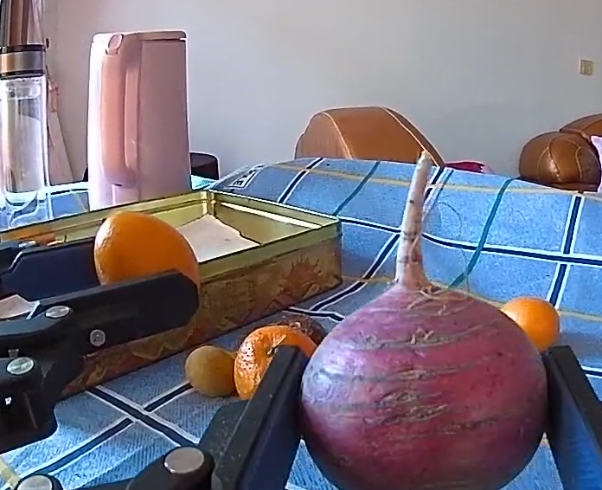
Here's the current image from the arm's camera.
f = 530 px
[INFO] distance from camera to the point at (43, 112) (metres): 0.54
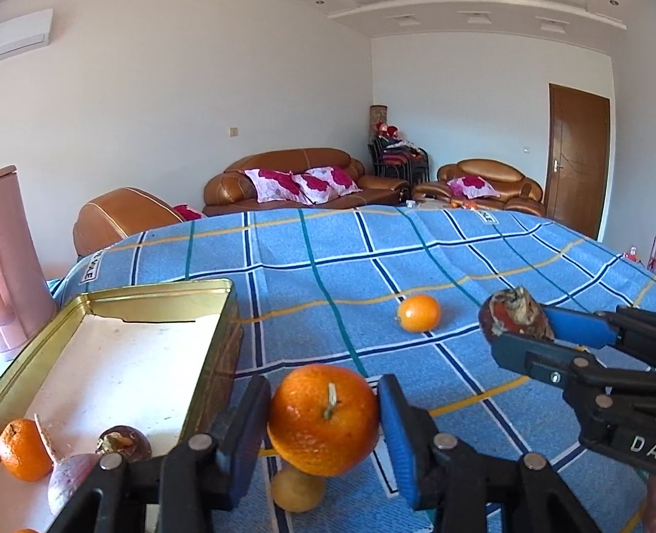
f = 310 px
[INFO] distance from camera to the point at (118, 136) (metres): 1.84
